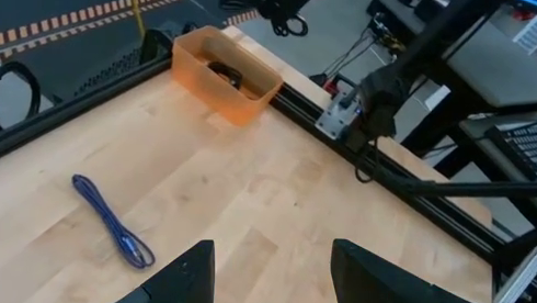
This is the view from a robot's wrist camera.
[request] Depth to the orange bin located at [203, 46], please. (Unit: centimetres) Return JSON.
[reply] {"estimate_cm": 68.5}
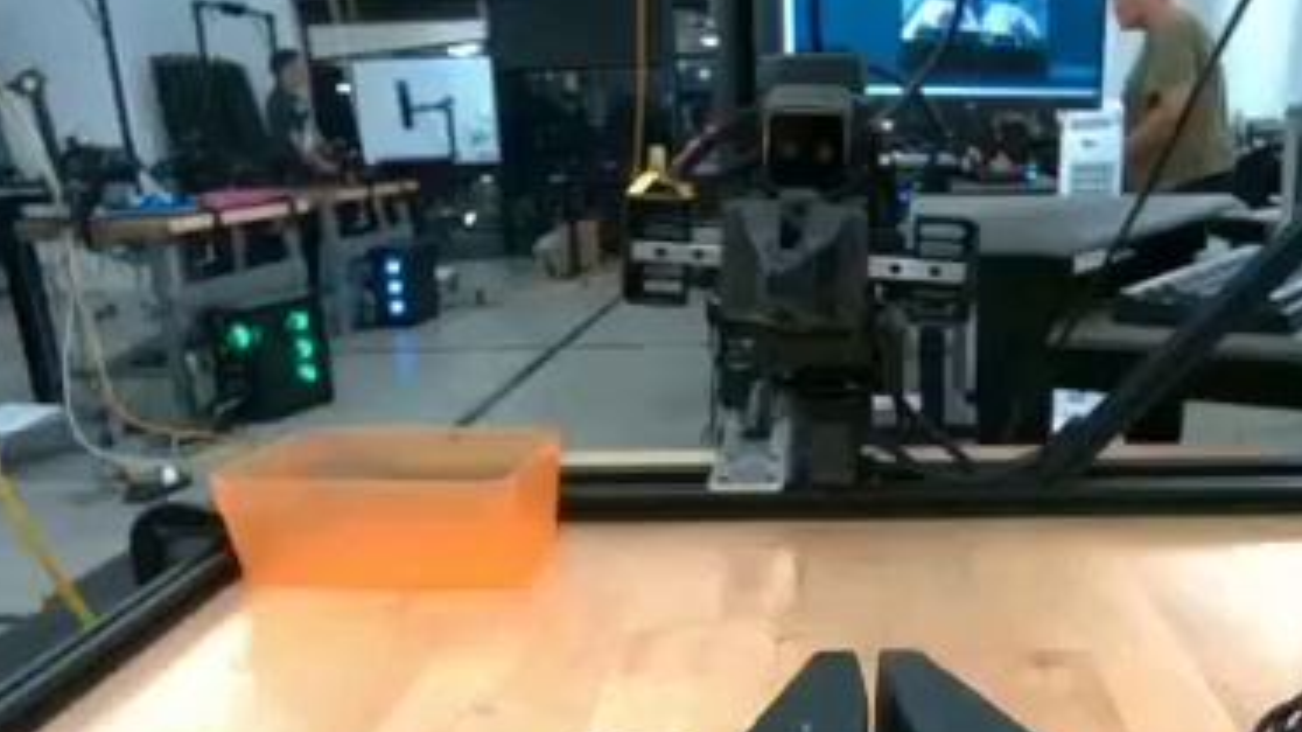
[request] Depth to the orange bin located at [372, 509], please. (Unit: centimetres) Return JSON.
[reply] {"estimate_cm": 64.8}
